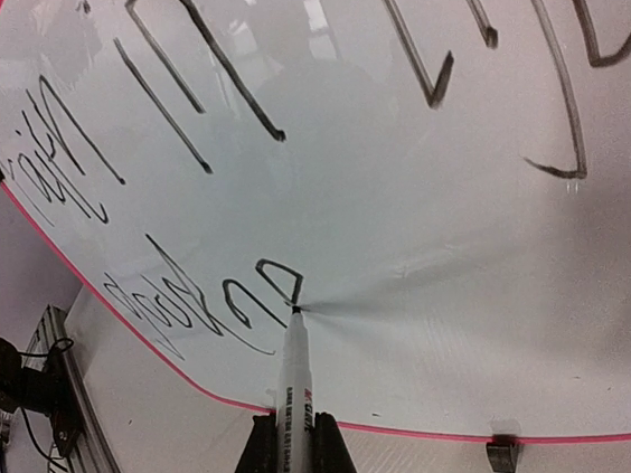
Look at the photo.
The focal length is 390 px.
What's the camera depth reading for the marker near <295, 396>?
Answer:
102 millimeters
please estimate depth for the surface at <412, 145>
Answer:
80 millimeters
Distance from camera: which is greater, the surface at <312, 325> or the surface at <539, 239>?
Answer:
the surface at <312, 325>
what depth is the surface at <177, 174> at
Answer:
114 millimeters
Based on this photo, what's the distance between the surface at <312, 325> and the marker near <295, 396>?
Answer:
48 millimeters
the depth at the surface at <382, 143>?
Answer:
83 millimeters
